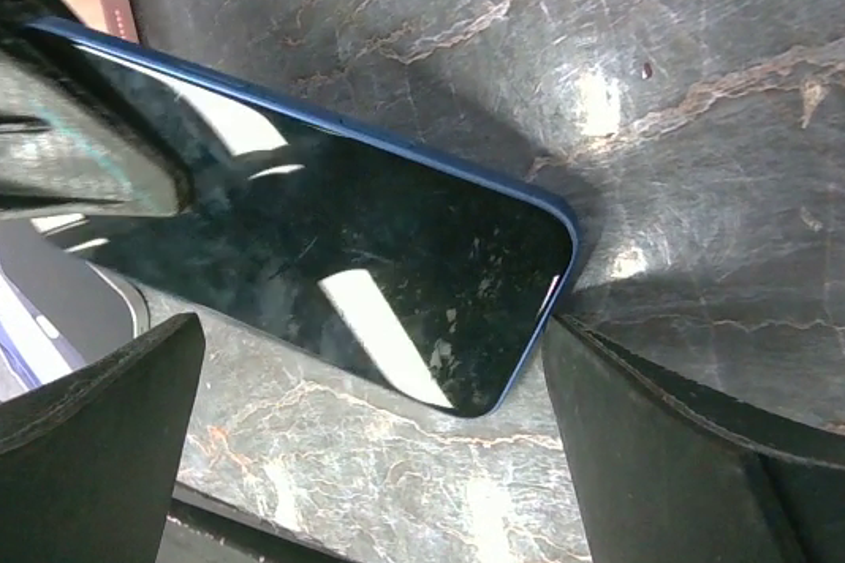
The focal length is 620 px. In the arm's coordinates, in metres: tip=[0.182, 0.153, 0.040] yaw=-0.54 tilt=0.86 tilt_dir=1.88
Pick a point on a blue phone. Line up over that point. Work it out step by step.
Blue phone: pixel (412, 266)
Where the gripper would land: (406, 307)
Error right in the picture ~ 0.002 m
Error up in the picture ~ 0.012 m
Picture right, in the arm's axes = (cos(yaw), sin(yaw)) = (cos(-0.54), sin(-0.54)) = (0.858, -0.514)
Picture up, in the arm's axes = (-sin(yaw), cos(yaw)) = (0.514, 0.858)
Move = error right * picture right + error up * picture up = 0.002 * (0.858, -0.514) + 0.012 * (0.514, 0.858) = (0.008, 0.009) m
New position = tip + move = (0.182, 0.153) + (0.008, 0.009) = (0.190, 0.162) m
Distance to move = sqrt(0.008**2 + 0.009**2) = 0.012 m
Already lined up (within 0.02 m)? 0.012 < 0.02, so yes
